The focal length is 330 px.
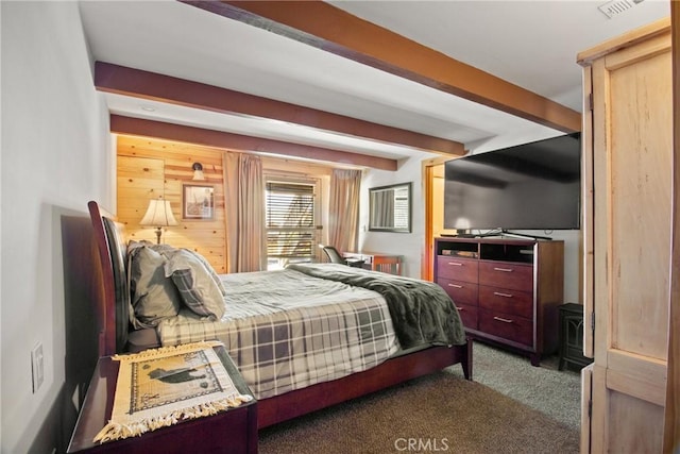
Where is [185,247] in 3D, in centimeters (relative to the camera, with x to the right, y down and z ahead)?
(-217, 28, 466)

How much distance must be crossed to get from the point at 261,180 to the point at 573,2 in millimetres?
4182

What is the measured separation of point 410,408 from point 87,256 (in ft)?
6.89

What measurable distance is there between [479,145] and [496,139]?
0.25 metres

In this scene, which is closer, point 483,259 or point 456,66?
point 456,66

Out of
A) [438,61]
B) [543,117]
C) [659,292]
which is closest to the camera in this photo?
[659,292]

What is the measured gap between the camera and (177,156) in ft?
15.2

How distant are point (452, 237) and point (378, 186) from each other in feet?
7.69

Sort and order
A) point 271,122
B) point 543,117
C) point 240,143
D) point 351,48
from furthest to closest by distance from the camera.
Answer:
point 240,143 → point 271,122 → point 543,117 → point 351,48

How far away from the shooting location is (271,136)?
4.21m

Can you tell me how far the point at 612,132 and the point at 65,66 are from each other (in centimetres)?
219

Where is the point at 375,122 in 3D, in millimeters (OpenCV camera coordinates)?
(396, -1158, 3693)

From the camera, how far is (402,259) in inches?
213

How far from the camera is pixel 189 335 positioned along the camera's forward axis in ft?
5.52

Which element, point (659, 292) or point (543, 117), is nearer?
point (659, 292)

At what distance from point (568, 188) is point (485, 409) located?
2075 millimetres

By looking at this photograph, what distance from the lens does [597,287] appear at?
4.08 ft

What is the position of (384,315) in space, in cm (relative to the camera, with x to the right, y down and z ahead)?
(31, 61, 231)

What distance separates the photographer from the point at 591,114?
1.26 metres

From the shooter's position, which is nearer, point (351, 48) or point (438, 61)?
point (351, 48)

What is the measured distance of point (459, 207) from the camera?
13.4 ft

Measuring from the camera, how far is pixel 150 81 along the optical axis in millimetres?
2514

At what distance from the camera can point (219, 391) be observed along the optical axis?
105 cm
